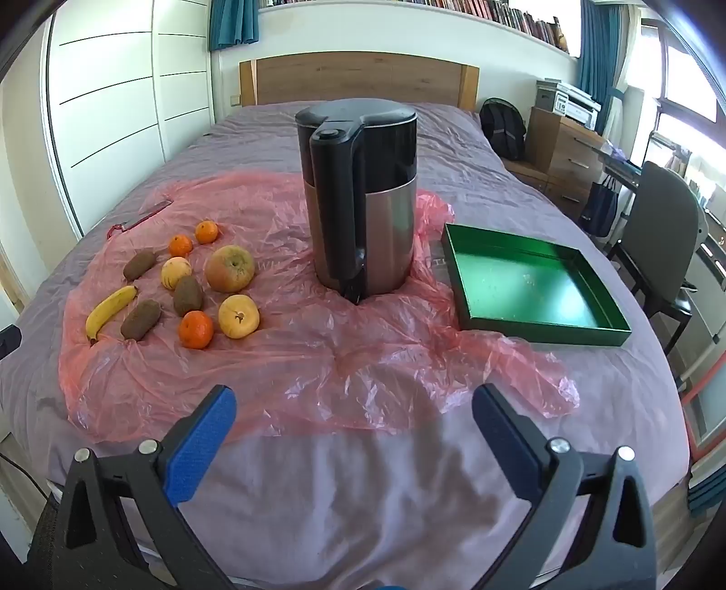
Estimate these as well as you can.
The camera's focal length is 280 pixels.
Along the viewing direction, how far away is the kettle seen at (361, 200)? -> Its depth is about 258 mm.
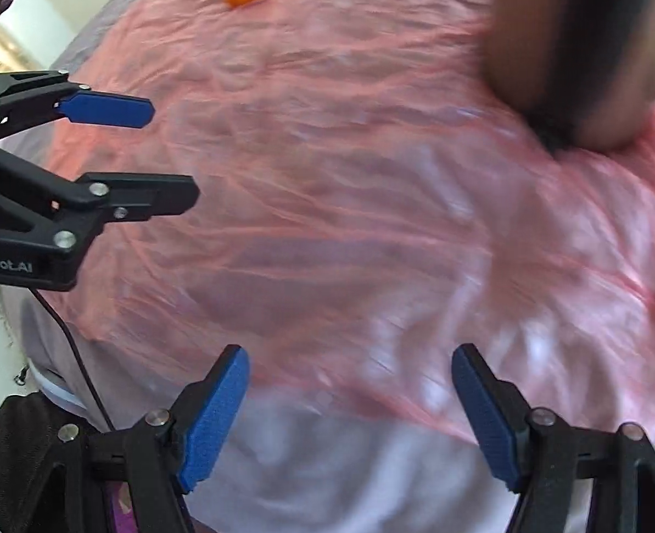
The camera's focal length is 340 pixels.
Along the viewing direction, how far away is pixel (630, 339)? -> Its depth is about 116 mm.
